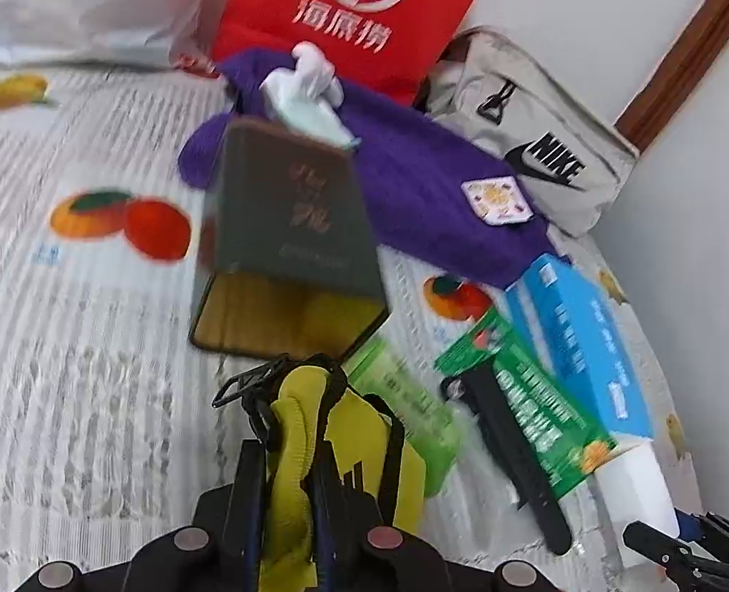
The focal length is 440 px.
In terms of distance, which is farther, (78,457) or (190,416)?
(190,416)

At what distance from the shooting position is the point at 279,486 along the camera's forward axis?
0.098 meters

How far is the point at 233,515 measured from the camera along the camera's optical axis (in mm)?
75

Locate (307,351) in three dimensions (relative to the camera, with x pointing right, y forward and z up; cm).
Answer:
(-2.8, 21.2, -2.7)

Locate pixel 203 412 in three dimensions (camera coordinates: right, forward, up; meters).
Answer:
(-0.070, 0.178, -0.051)

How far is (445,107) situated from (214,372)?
0.457m

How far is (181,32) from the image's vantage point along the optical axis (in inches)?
13.02

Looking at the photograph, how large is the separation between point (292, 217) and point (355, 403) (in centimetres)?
9.0

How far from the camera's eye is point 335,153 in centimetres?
24.6

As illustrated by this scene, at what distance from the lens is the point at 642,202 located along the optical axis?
2.329 feet

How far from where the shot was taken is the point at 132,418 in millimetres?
158

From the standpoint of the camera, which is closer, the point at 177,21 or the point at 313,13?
the point at 177,21

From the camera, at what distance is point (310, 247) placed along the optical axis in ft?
0.599

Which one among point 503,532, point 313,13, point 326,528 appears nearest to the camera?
point 326,528

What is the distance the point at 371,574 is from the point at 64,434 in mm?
140

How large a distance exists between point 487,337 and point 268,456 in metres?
0.199

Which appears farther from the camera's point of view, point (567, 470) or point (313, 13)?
point (313, 13)

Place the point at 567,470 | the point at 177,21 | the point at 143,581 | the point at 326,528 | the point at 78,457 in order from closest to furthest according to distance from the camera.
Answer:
the point at 143,581, the point at 326,528, the point at 78,457, the point at 567,470, the point at 177,21

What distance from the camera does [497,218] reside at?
446 mm

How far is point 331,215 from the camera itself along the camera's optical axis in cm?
20.4

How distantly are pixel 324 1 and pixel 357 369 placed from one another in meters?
0.362

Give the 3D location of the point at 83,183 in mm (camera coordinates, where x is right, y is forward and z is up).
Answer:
(-165, 218, 73)

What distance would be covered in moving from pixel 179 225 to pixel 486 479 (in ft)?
0.770
